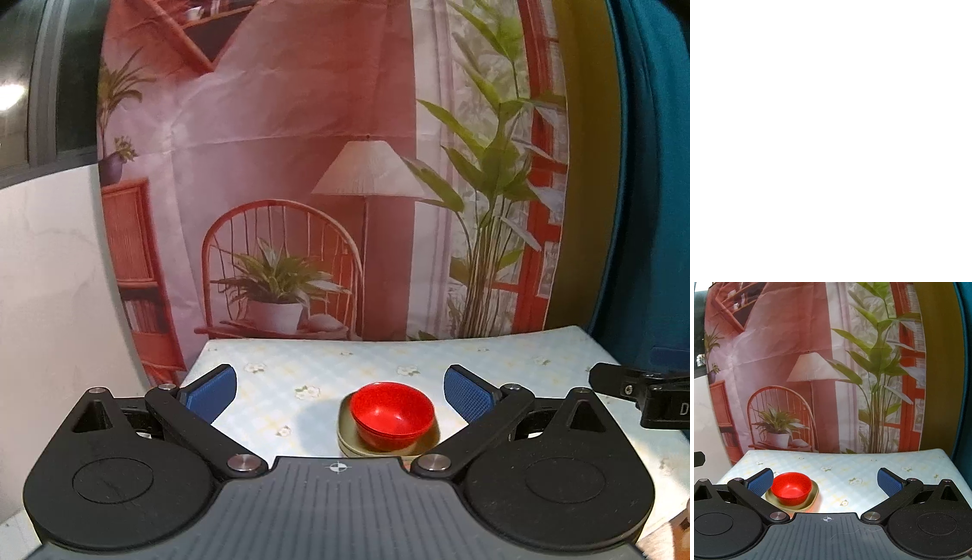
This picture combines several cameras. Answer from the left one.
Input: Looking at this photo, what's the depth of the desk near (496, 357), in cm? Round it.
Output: 64 cm
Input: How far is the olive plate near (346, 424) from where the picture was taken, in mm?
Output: 441 mm
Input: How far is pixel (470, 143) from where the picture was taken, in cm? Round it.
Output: 61 cm
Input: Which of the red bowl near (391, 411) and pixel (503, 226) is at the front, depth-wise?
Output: the red bowl near (391, 411)
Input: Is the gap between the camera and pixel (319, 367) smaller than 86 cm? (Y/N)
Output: Y
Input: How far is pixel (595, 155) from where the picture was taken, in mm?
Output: 600 mm
